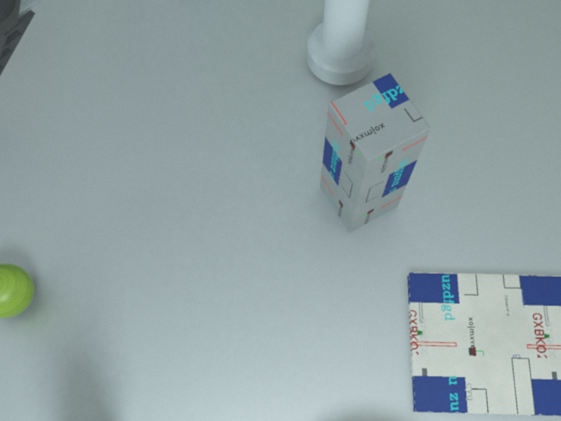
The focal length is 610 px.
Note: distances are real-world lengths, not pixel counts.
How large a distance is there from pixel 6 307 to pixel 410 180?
1.588 feet

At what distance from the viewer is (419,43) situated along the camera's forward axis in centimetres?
83.0

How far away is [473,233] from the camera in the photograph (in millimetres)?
728

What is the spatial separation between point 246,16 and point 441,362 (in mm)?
522

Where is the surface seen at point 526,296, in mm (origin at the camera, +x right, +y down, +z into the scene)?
(277, 97, 687)

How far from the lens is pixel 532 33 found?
0.834m

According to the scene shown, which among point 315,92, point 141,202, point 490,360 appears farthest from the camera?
point 315,92

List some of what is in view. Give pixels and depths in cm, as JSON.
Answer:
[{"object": "box", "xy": [370, 151], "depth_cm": 55.5}]

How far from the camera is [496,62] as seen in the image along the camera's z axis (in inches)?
32.17

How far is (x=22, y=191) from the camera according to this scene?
2.486ft

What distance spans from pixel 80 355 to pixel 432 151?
0.483 meters

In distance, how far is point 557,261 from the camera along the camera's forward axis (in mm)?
713

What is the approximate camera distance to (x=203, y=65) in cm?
82.3

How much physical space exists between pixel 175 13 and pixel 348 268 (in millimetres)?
432

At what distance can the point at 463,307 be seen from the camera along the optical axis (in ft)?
2.243

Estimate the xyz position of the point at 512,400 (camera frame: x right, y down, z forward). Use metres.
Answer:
(0.246, 0.202, 0.646)

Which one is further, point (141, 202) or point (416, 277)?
point (141, 202)

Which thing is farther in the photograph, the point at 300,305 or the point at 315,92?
the point at 315,92
